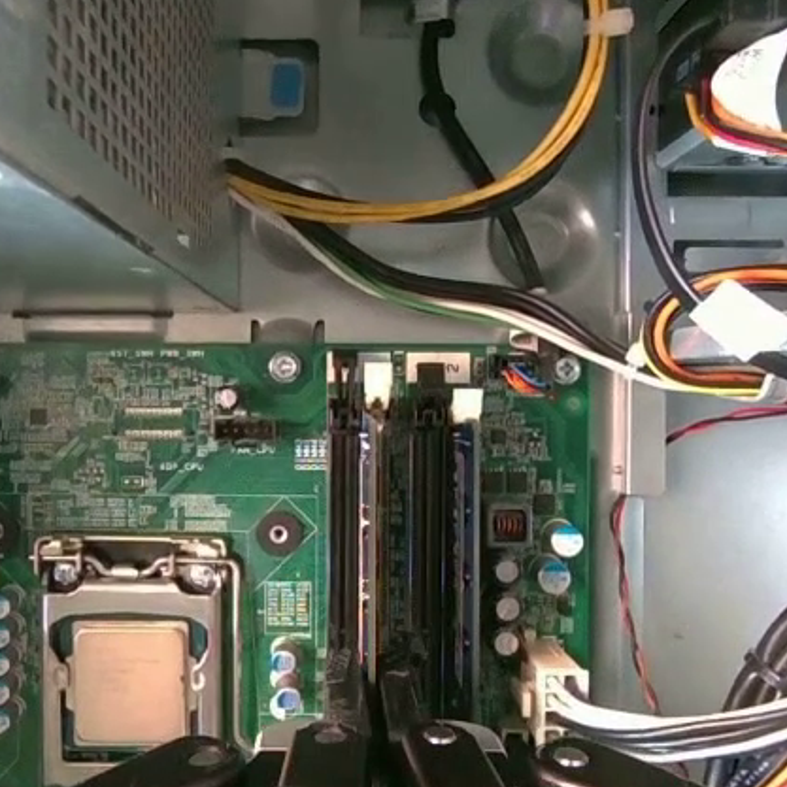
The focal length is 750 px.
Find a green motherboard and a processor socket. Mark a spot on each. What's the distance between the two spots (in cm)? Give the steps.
Green motherboard: at (157, 438), depth ≈ 19.6 cm
Processor socket: at (123, 676), depth ≈ 19.1 cm
Offset across the image ≈ 6.1 cm
Depth offset = 19.6 - 19.1 = 0.5 cm
Total distance = sqrt(offset across the image^2 + depth offset^2) = sqrt(6.1^2 + 0.5^2) = 6.1 cm
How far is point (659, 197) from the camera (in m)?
0.196
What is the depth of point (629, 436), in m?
0.198
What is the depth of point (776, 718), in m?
0.140
